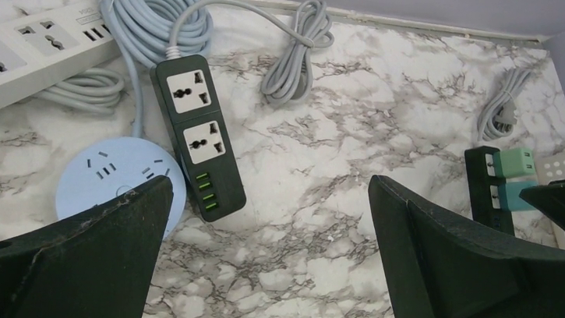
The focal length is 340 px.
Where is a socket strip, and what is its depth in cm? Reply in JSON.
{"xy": [17, 55], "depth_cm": 26.1}
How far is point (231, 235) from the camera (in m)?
0.36
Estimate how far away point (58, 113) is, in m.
0.33
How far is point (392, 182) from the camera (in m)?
0.13
